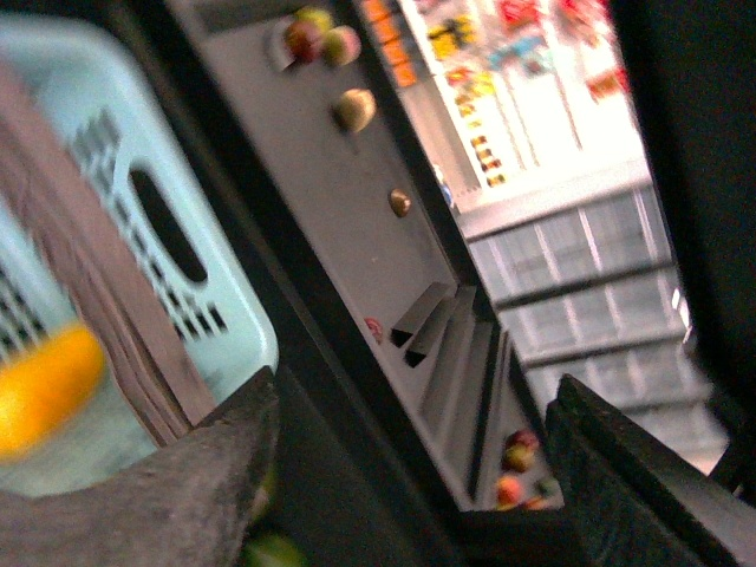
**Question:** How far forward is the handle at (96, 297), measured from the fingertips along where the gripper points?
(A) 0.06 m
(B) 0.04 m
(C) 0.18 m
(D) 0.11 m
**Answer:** (A) 0.06 m

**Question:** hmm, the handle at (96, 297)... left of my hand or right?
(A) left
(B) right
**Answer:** (A) left

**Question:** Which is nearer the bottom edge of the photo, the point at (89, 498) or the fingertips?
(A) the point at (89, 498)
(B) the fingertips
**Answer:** (A) the point at (89, 498)

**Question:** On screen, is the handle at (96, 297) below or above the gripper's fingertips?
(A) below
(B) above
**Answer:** (B) above

